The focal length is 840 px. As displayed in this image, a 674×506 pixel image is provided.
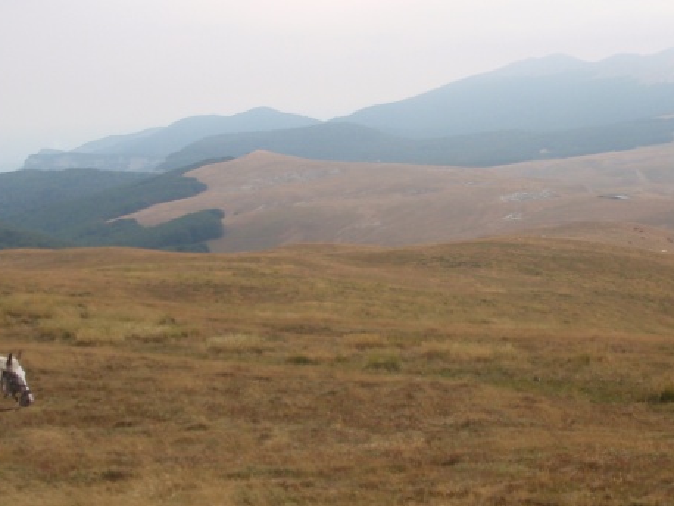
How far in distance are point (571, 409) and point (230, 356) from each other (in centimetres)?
1038

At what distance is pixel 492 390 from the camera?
19.8 meters

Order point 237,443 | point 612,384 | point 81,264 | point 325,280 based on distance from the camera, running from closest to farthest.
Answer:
point 237,443 < point 612,384 < point 325,280 < point 81,264

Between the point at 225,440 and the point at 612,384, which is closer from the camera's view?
the point at 225,440

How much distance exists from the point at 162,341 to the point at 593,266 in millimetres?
33861

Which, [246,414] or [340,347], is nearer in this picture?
[246,414]

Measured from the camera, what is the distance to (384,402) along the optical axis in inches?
727

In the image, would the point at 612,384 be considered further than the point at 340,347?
No

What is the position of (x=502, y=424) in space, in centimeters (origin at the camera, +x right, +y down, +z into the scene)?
(331, 343, 1668)

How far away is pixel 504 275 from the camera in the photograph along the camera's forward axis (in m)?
49.8

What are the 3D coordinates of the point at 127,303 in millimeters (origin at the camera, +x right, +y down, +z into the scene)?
(-8254, 2017, 33747)

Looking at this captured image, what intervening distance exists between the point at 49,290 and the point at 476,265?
26788mm

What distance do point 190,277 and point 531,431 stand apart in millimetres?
28655

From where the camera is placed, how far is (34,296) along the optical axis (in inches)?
1292

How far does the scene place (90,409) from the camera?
1751 cm

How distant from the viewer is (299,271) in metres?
46.4

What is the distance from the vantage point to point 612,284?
156 feet

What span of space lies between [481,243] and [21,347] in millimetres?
42071

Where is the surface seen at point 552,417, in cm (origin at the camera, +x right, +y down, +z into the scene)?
(447, 340, 1723)

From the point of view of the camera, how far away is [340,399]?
18.8m

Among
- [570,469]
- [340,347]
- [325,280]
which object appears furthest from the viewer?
[325,280]

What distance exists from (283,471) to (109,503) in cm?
285

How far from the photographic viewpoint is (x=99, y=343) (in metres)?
25.9
